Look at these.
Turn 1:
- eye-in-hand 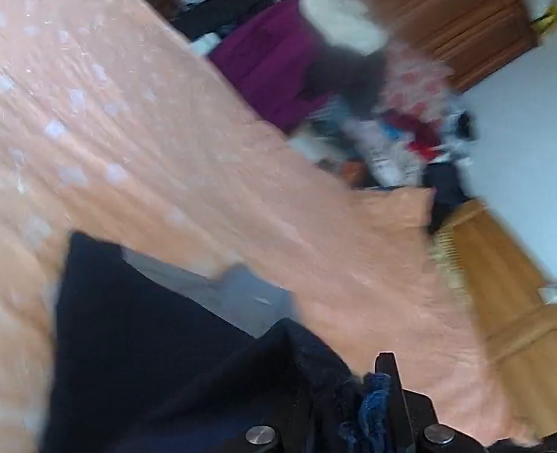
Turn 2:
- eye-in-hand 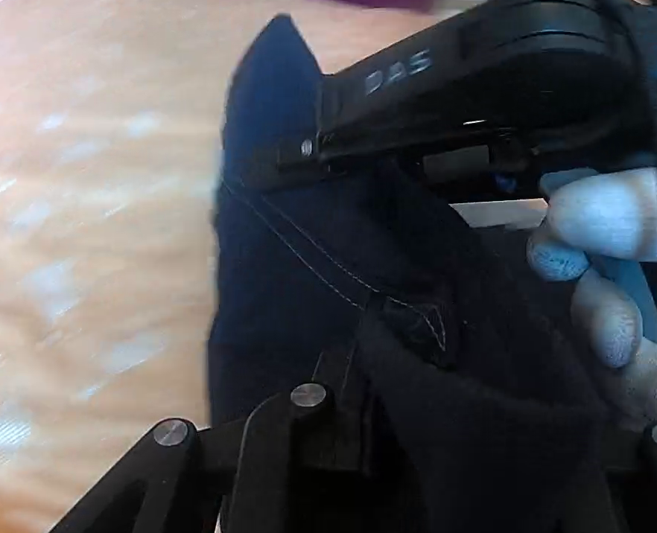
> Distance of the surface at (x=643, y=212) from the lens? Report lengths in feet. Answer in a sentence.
I'd estimate 0.3 ft.
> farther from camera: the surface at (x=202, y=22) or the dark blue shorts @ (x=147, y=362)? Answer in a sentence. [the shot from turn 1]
The surface at (x=202, y=22) lies farther out.
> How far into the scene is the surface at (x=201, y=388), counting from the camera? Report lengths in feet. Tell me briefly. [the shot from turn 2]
Roughly 0.8 ft from the viewpoint.
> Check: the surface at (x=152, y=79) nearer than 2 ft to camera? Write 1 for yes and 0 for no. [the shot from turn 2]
1
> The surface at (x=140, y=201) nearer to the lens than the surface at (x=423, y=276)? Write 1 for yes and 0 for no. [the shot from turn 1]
1
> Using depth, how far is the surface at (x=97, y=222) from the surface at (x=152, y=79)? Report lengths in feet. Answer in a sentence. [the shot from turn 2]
It comes to 0.9 ft.
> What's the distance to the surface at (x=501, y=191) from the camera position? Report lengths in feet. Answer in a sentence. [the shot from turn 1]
It's roughly 5.5 ft from the lens.
